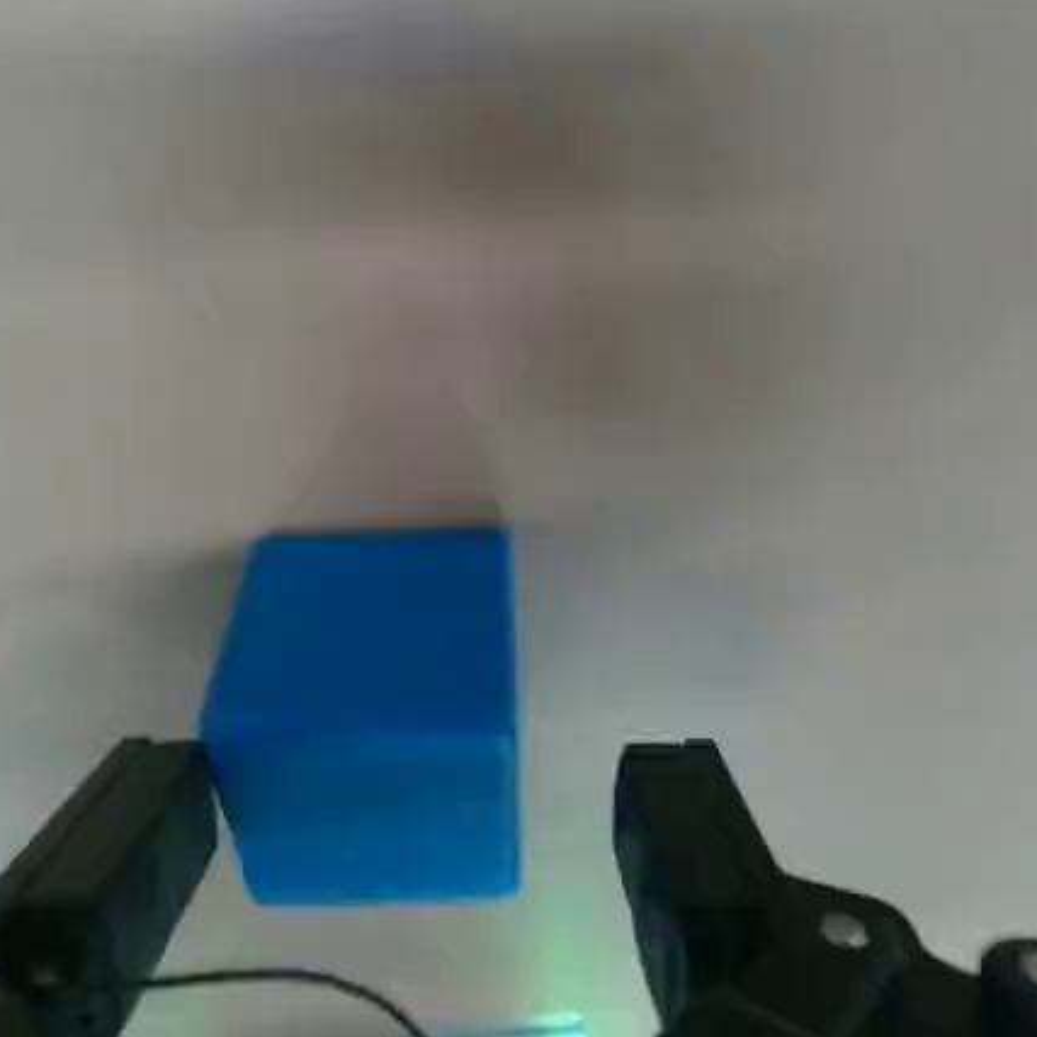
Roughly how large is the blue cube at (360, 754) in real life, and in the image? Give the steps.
True size ≈ 6.5 cm
Edges: (354, 532), (365, 901)
Apparent size = √((365 - 354)² + (901 - 532)²) = 369 px
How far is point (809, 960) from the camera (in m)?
0.09
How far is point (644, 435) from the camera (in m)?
0.17
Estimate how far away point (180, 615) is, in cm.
19.3
